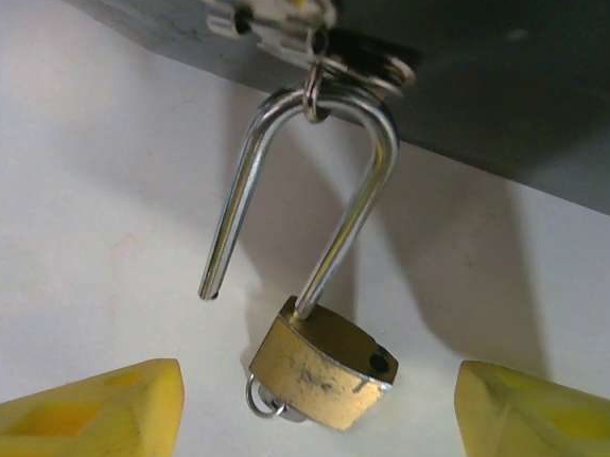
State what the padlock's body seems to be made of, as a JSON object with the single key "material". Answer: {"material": "brass-coloured metal"}
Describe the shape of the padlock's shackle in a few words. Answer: A long, narrow U shape
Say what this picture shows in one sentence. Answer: An open padlock hangs by its shackle from a metal fitting on a dark object, above a pale surface, with yellow gripper fingers at the lower corners.
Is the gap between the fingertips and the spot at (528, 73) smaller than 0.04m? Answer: No.
